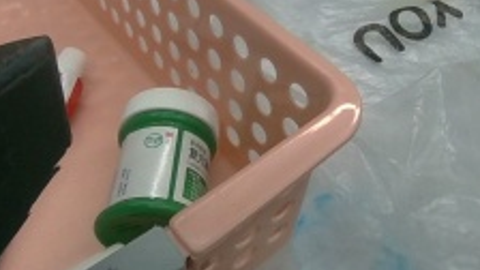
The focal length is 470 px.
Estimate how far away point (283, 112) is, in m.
0.16
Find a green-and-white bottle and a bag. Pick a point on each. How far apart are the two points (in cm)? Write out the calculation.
Green-and-white bottle: at (157, 155), depth ≈ 16.6 cm
Bag: at (463, 39), depth ≈ 29.3 cm
Difference across the image ≈ 16.9 cm
Depth difference = 29.3 − 16.6 = 12.7 cm
Distance = √(difference across the image² + depth difference²) = √(16.9² + 12.7²) = 21.1 cm
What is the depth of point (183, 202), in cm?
15.7
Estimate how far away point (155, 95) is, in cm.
18.3
